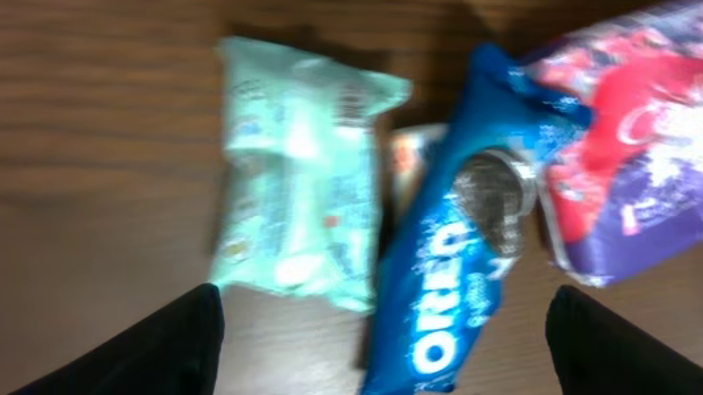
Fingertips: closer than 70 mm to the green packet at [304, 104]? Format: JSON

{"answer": false}

